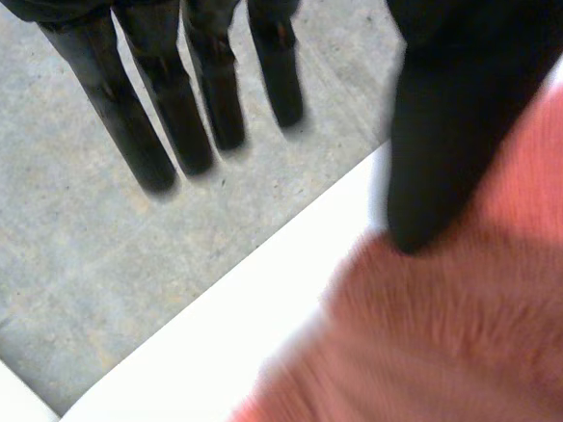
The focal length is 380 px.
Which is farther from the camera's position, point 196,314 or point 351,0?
point 351,0

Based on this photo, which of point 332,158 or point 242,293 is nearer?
point 242,293

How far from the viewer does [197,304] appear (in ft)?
1.57

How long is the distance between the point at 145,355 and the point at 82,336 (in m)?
0.11

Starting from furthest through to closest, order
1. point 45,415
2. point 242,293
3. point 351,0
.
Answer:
point 351,0
point 45,415
point 242,293

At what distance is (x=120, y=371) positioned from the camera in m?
0.46

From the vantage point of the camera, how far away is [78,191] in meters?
0.48

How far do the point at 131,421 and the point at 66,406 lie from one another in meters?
0.27

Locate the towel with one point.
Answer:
(466,345)

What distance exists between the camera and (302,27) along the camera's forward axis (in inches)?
20.56

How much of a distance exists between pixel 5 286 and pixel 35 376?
0.12m

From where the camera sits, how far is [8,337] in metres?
0.47

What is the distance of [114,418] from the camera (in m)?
0.33

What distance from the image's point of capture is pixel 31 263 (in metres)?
0.47

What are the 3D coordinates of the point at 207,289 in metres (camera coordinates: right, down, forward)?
(-0.101, 0.107, 0.514)

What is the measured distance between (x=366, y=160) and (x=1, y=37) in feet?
1.60

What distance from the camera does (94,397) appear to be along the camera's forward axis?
1.429 feet

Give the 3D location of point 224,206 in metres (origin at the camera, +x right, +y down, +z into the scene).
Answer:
(-0.078, -0.006, 0.513)
